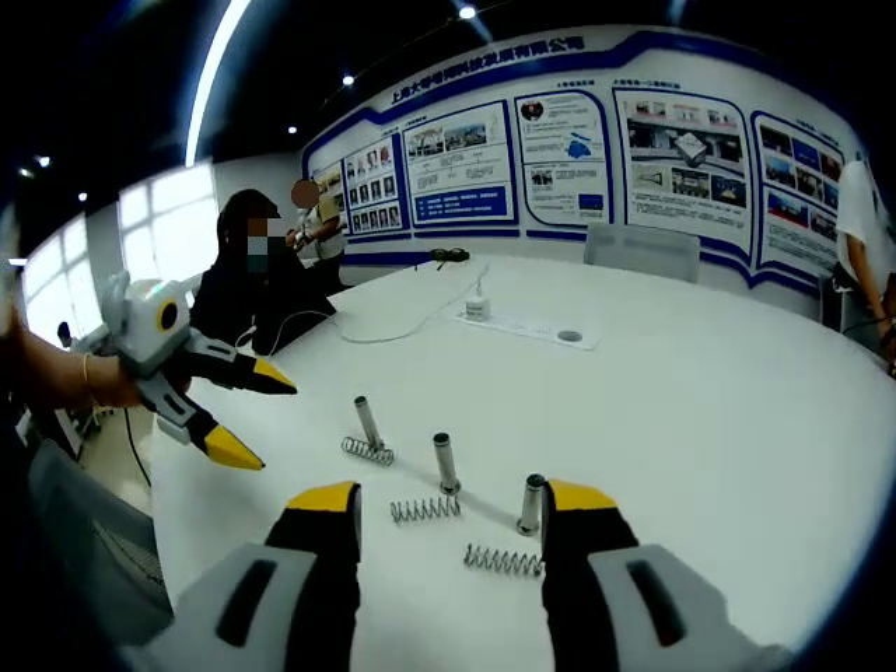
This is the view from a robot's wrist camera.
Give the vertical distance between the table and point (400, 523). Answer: 0 mm
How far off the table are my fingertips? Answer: 88 mm
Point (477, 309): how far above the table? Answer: 27 mm
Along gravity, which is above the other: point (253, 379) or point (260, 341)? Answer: Point (253, 379)
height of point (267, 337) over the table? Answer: 30 mm
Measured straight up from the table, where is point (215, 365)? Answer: 114 mm
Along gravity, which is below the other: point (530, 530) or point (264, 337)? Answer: Point (530, 530)
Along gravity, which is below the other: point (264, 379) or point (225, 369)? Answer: Point (264, 379)
